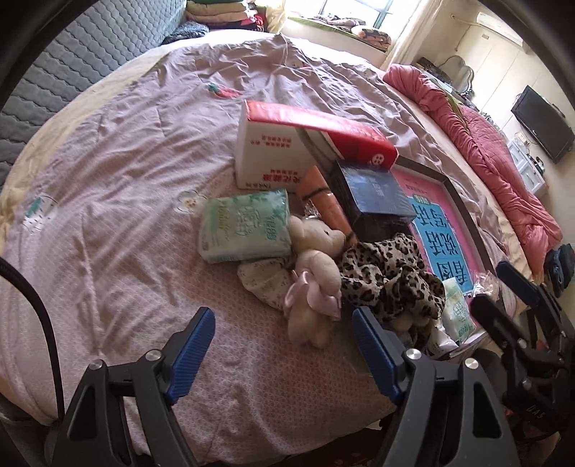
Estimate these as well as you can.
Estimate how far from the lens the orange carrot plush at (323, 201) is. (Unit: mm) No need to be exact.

About 191 millimeters

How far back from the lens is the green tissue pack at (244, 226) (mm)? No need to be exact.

About 169 millimeters

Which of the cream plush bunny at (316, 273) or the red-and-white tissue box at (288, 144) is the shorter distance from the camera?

The cream plush bunny

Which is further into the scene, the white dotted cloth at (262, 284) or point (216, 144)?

Point (216, 144)

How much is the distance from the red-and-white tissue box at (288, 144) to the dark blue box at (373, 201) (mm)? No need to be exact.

About 97 millimeters

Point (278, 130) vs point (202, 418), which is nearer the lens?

Point (202, 418)

